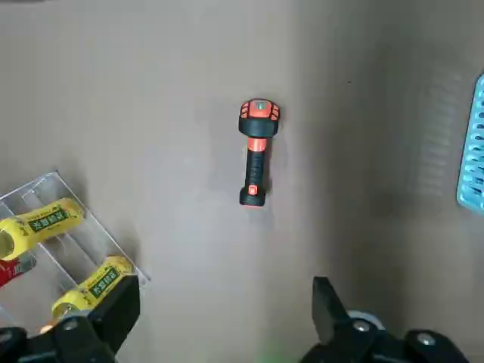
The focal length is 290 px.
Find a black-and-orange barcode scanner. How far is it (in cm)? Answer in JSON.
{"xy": [259, 113], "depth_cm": 49.4}
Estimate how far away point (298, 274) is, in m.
0.62
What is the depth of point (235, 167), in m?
0.59
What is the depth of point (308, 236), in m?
0.61
